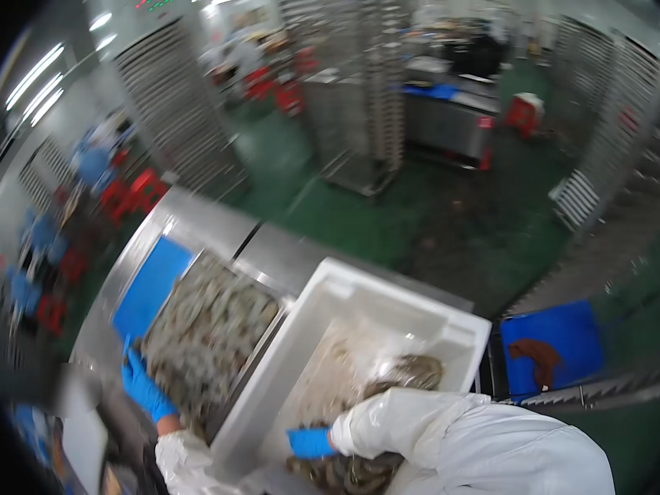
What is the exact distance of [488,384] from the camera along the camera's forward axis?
848mm

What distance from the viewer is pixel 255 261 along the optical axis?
87.4 cm

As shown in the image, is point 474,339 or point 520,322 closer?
point 474,339

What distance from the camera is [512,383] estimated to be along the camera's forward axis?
613 millimetres

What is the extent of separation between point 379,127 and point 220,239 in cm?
111.7

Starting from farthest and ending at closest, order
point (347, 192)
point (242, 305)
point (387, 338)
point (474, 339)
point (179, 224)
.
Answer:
point (347, 192) → point (179, 224) → point (387, 338) → point (242, 305) → point (474, 339)

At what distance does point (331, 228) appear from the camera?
1.90 meters

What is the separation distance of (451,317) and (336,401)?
1.193 feet

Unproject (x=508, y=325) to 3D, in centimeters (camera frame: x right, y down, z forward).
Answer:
(65.0, 29.4, 73.6)

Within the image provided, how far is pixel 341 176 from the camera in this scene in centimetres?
191.3

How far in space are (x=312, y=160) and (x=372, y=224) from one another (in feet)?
2.59

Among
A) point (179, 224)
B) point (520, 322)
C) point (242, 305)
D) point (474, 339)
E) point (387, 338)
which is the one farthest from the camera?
point (179, 224)

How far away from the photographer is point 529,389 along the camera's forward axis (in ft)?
1.87

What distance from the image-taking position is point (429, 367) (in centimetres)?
55.2

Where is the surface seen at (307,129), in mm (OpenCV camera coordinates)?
(-237, -1127, 2253)

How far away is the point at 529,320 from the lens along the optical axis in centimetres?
69.6

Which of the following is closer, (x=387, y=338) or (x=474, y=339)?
(x=474, y=339)

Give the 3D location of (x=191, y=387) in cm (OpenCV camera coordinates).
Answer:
(-31.1, 30.4, 43.4)

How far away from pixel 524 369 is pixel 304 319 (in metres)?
0.78

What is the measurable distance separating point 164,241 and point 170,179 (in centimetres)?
125.6

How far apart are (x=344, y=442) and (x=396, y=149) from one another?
178.5cm

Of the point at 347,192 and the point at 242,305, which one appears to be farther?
the point at 347,192

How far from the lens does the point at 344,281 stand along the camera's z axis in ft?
1.83
